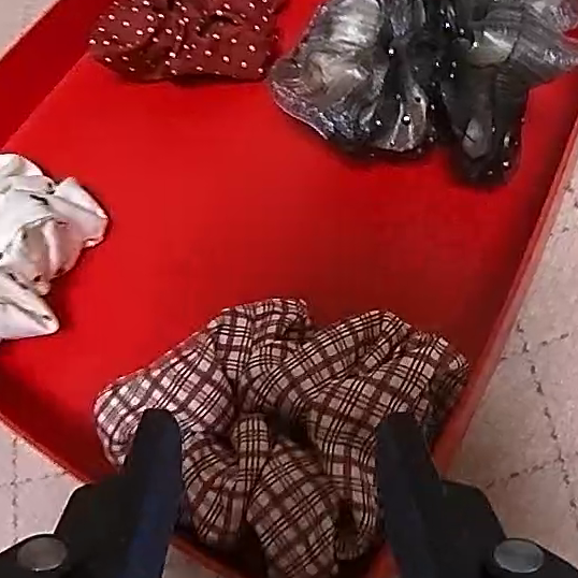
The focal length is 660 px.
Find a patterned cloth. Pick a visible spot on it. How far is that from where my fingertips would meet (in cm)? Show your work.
Where the fingertips would meet: at (280, 439), depth ≈ 12.9 cm
Patterned cloth: at (276, 405), depth ≈ 15.8 cm
Forward = object depth - fingertip depth = 15.8 - 12.9 = 2.9 cm
Right of the fingertips ≈ -0.1 cm
Down from the fingertips ≈ -0.1 cm
Distance = √(forward² + right² + down²) = √(2.9² + (-0.1)² + (-0.1)²) = 2.9 cm
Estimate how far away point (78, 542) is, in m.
0.081
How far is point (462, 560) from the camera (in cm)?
7.7
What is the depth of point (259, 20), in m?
0.255
